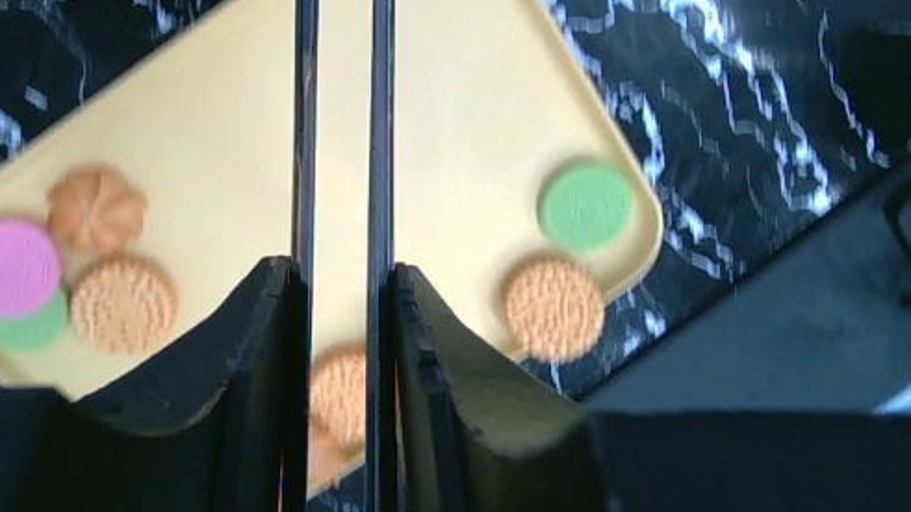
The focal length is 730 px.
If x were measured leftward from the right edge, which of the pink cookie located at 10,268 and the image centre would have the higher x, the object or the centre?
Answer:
the object
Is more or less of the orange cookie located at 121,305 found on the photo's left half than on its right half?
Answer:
more
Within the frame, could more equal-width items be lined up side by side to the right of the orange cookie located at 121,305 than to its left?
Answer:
yes
